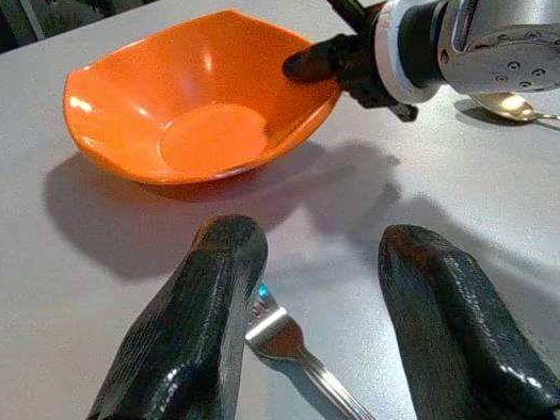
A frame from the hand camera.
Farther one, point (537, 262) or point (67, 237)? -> Point (67, 237) is further.
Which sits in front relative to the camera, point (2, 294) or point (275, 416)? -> It looks like point (275, 416) is nearer.
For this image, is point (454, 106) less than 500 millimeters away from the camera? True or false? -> true
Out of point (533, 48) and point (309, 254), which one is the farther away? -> The farther one is point (309, 254).
